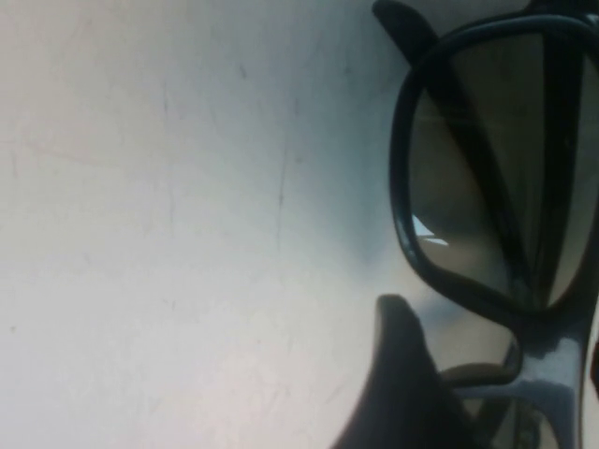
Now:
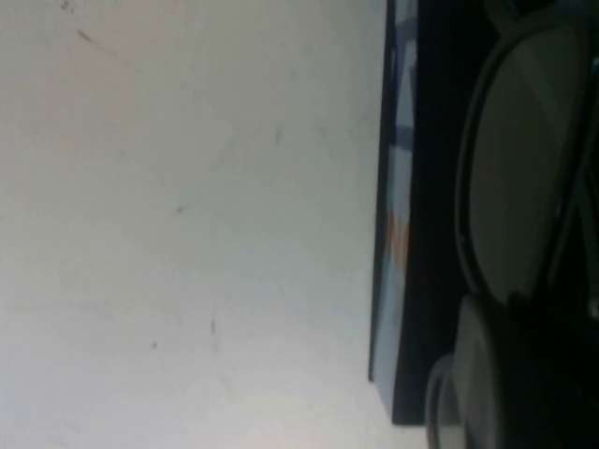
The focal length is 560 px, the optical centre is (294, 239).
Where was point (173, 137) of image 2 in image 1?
out of view
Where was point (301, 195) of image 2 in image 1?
out of view
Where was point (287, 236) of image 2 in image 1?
out of view
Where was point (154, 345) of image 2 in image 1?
out of view
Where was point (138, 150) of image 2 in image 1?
out of view
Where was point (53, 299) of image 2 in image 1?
out of view
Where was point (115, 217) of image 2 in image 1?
out of view
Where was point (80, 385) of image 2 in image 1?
out of view
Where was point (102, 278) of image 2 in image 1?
out of view
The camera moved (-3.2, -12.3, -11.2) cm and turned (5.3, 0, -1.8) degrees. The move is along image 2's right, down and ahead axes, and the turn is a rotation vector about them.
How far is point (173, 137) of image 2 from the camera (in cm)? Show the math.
Same point in image 1: out of view, so can't triangulate
Depth by eye: about 21.0 cm
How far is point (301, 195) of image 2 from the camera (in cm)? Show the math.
Same point in image 1: out of view, so can't triangulate
Depth by eye: about 21.8 cm
